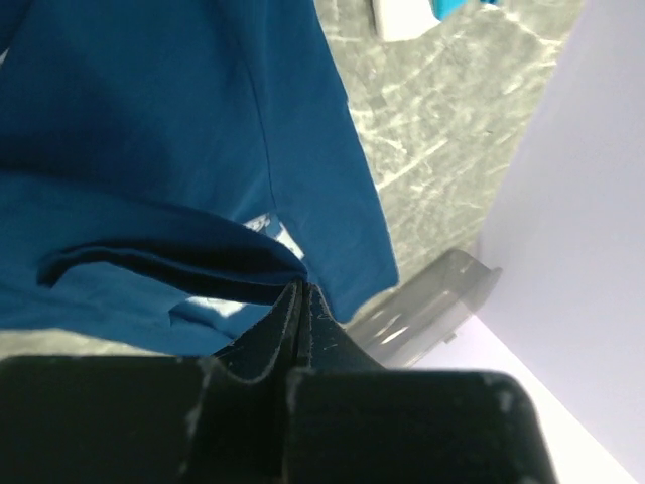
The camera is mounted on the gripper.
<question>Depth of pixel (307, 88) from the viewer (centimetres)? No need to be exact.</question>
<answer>25</answer>
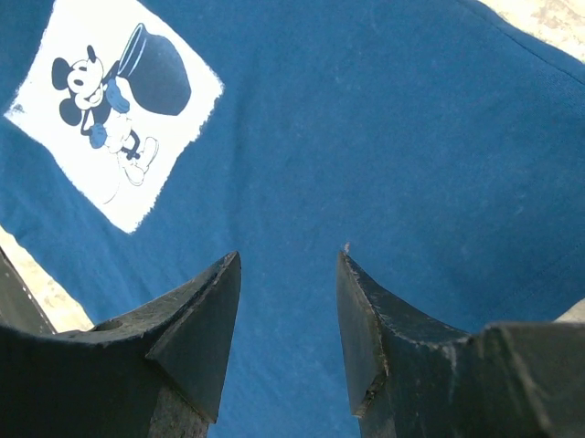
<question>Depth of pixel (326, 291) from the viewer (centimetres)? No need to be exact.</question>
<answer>27</answer>
